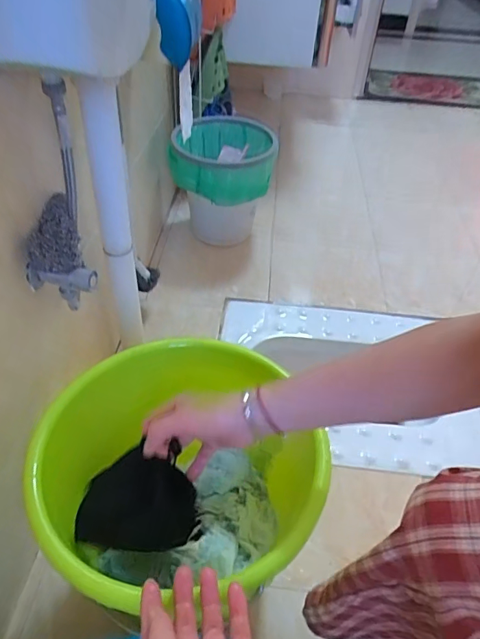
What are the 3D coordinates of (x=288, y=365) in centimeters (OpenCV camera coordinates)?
(11.3, 10.9, 106.3)

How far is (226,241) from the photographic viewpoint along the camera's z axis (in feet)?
4.018

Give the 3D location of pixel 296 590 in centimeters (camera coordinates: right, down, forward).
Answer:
(8.2, 39.4, 65.8)

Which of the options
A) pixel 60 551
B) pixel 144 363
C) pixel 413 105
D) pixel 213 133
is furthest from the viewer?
pixel 413 105

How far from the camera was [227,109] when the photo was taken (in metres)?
1.442

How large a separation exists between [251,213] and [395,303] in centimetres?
43.7

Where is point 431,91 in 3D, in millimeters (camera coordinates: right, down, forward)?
(918, -1091, 2168)

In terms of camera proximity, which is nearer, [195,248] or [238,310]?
[238,310]

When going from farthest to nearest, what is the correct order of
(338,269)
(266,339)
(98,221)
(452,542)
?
1. (338,269)
2. (266,339)
3. (98,221)
4. (452,542)

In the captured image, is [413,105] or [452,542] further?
[413,105]

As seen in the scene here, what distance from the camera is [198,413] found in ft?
1.435

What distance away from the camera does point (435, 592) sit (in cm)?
28.4

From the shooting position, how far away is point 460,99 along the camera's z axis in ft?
6.975

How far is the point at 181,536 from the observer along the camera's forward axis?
0.481 m

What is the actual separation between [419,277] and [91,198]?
949 millimetres

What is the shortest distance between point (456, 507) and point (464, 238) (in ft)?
3.812

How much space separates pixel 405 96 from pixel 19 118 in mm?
2020

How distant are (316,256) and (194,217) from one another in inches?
14.41

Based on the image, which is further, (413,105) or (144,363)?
(413,105)

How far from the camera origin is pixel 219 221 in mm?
1165

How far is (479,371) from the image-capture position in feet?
1.219

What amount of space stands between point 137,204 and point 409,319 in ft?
2.337

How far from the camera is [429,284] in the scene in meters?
1.291
